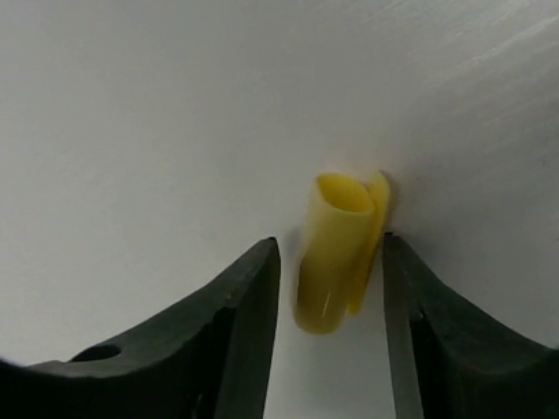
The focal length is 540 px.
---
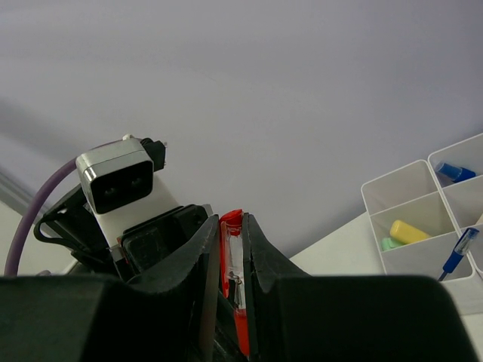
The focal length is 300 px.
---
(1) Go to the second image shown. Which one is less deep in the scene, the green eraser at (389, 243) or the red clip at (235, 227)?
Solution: The red clip
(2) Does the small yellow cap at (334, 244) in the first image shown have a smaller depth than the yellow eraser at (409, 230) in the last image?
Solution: Yes
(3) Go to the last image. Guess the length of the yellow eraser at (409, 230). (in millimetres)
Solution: 39 mm
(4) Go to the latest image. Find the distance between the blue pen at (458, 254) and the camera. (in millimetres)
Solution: 326 mm
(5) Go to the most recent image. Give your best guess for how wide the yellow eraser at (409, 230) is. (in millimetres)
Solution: 25 mm
